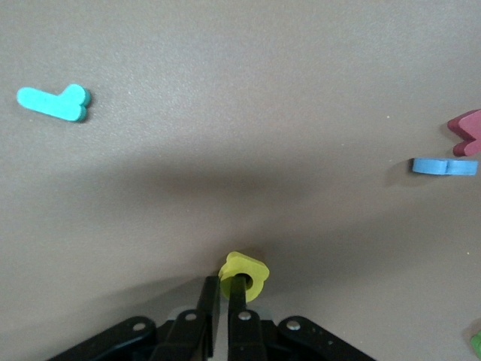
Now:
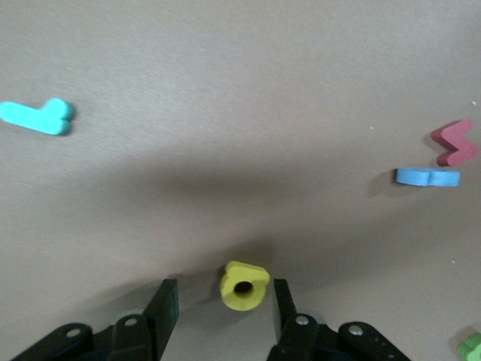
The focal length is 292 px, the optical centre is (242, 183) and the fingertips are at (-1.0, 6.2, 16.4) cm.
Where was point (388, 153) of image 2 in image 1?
[404, 142]
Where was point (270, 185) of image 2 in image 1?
[281, 175]
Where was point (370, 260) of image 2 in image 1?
[383, 252]
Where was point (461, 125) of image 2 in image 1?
[478, 115]
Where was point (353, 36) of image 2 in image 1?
[371, 23]
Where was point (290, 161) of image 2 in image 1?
[305, 150]
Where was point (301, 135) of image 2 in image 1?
[317, 124]
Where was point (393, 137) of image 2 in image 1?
[410, 126]
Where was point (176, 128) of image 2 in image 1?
[193, 116]
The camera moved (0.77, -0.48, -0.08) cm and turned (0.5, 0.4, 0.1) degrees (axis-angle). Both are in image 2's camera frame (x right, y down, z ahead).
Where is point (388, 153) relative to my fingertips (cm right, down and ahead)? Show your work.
Same point in image 1: (404, 142)
Lens distortion: small
Corrected for the turn = (404, 142) rotated by (-0.5, -0.4, -0.1) degrees = (401, 144)
Parallax in x = 401 - 388 = 13 px
Pixels from centre = 401 - 242 = 159 px
Depth = (focal length * move right - pixels from centre * move ahead) / parallax = (292 * 0.77 - 159 * (-0.08)) / 13 = (224.84 - (-12.72)) / 13 = 237.56 / 13 = 18.3 cm
Right of the camera = (x - centre x) * depth / focal length = (388 - 242) * 18.3 / 292 = 9.2 cm
Down from the camera = (y - centre y) * depth / focal length = (153 - 183) * 18.3 / 292 = -1.9 cm
Offset = (right, down, depth) - fingertips = (9.2, -1.9, 18.3) - (-1.0, 6.2, 16.4) = (10.2, -8.1, 1.9) cm
Would closing now pinch that exact spot? no
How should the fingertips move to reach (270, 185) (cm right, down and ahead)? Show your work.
Same point in image 1: (281, 175)
Lens distortion: small
Corrected for the turn = (281, 175) rotated by (-0.5, -0.4, -0.1) degrees = (279, 177)
Parallax in x = 279 - 270 = 9 px, too small to triangulate
Depth by eye ≈ 16.2 cm
Right of the camera = (x - centre x) * depth / focal length = (270 - 242) * 16.2 / 292 = 1.6 cm
Down from the camera = (y - centre y) * depth / focal length = (185 - 183) * 16.2 / 292 = 0.1 cm
Offset = (right, down, depth) - fingertips = (1.6, 0.1, 16.2) - (-1.0, 6.2, 16.4) = (2.6, -6.1, -0.2) cm
Would closing now pinch that exact spot? no
